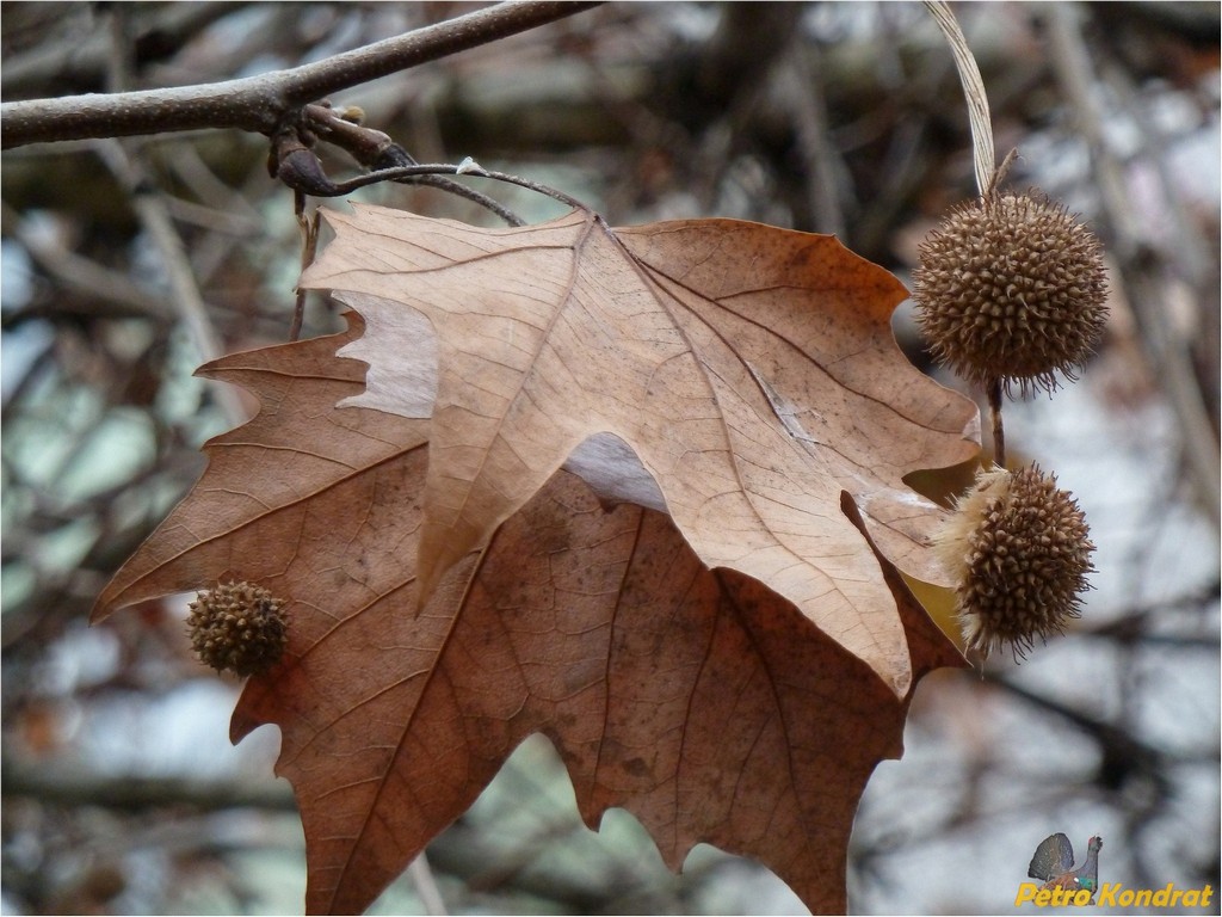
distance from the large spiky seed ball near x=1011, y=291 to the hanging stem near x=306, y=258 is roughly 10.5 centimeters
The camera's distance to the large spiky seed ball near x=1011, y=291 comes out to 28.0 centimeters.
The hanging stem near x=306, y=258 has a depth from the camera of 28.2 centimeters.
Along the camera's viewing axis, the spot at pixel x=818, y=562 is 24.0 centimeters out.
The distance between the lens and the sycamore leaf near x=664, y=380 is 26.7 centimeters.
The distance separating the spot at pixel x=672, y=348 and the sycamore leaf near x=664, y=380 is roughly 0.8 centimeters.
